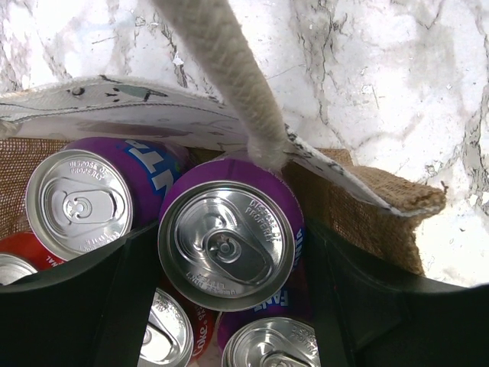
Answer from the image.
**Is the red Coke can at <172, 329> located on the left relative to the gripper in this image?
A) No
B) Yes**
B

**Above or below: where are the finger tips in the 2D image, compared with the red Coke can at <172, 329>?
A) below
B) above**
B

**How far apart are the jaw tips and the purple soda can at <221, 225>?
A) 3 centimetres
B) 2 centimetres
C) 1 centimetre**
A

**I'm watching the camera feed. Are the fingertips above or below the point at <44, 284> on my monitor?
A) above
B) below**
A

